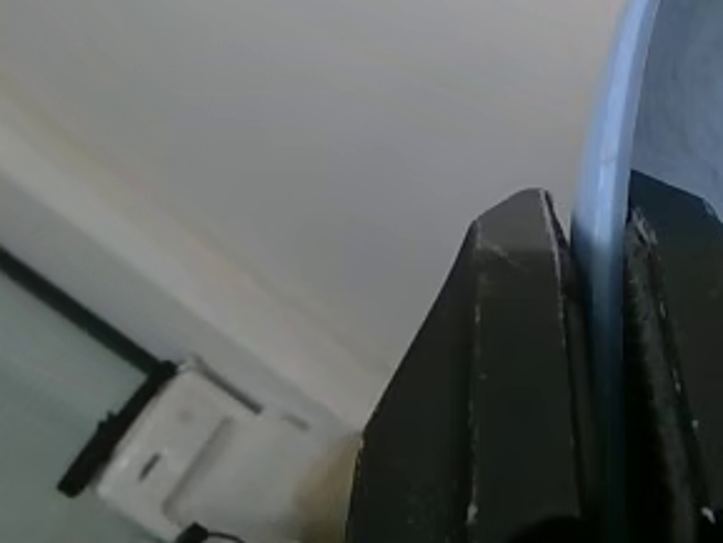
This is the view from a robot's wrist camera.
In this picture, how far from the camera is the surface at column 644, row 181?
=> It's 82 mm away.
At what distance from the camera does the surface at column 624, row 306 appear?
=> Around 75 mm.
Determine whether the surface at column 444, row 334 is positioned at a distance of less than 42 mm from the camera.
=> no
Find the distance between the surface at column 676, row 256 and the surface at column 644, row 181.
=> roughly 11 mm
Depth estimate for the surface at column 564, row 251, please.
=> I'd say 79 mm.
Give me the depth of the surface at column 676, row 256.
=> Its depth is about 73 mm.
